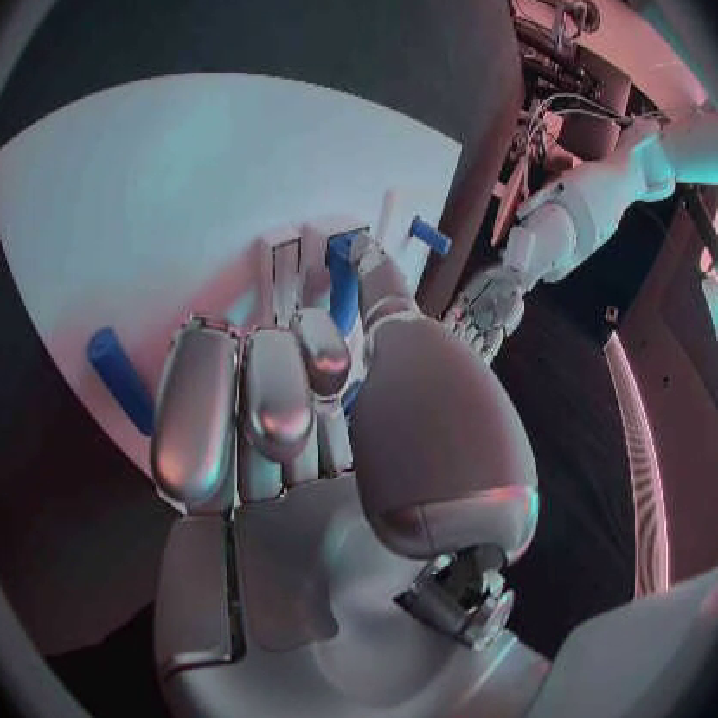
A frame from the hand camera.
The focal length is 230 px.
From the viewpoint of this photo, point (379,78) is 0.110 meters away.
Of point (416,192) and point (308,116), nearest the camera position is point (308,116).
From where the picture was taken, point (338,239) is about 0.135 meters away.
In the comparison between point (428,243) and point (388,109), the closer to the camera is point (388,109).
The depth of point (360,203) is 0.161 meters.
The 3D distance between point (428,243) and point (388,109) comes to 0.118 meters.
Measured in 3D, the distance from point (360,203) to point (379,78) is 0.075 meters.
